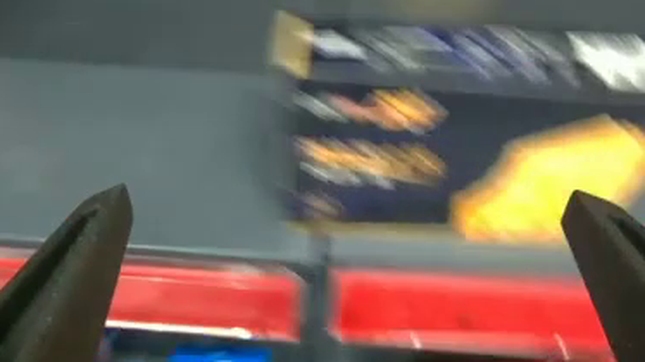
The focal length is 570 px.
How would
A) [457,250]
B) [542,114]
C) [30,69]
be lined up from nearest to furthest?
[542,114] → [457,250] → [30,69]

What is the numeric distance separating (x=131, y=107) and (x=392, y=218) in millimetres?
192

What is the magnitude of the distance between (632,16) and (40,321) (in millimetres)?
481

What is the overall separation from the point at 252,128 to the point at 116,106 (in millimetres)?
91

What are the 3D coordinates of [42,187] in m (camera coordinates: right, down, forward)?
(-0.165, 0.004, 0.324)

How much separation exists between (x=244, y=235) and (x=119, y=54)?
178mm

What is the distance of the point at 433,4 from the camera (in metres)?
0.45

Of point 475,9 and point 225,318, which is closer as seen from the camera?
point 225,318

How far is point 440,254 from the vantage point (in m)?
0.29

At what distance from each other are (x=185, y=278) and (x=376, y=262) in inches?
3.98

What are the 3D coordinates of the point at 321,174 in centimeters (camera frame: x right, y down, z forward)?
(-0.1, -0.2, 26.3)

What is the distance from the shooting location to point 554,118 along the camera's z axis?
229 mm

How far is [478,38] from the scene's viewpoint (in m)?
0.24

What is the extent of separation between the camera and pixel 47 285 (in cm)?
9.4

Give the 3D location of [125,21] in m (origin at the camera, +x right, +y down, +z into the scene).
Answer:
(-0.146, -0.117, 0.416)

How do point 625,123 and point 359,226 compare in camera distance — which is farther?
point 359,226

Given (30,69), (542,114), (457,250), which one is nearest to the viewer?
(542,114)

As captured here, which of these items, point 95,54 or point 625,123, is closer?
point 625,123

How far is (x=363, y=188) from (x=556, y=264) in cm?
11.0

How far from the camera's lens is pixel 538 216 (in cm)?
27.6

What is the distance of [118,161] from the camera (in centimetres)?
34.0

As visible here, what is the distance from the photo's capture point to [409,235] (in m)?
0.30

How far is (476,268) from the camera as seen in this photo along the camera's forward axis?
0.940ft
